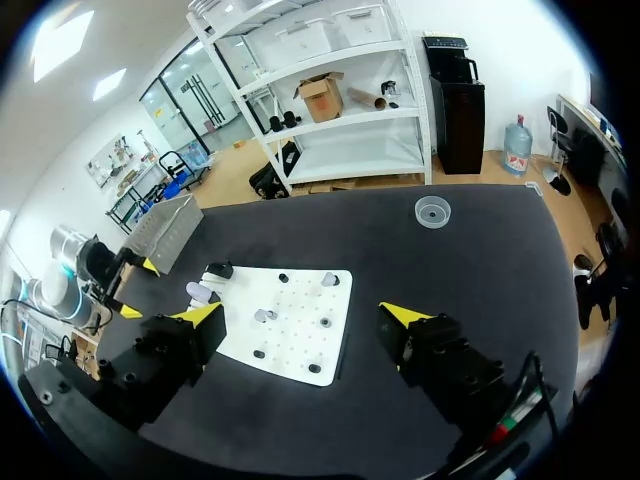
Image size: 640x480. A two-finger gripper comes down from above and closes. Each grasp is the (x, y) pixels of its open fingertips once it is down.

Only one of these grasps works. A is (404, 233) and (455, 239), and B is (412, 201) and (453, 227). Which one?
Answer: B

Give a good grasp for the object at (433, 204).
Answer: [[408, 209], [455, 215]]

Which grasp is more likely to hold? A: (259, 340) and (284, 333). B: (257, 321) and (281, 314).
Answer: B

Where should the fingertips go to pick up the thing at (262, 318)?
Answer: [[260, 334], [276, 303]]

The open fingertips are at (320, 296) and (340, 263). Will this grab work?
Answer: Yes

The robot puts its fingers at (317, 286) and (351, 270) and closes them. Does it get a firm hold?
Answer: No

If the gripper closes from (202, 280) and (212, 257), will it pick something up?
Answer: No

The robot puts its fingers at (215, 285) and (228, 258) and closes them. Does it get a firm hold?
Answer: Yes

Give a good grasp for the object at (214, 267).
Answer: [[217, 282], [228, 261]]

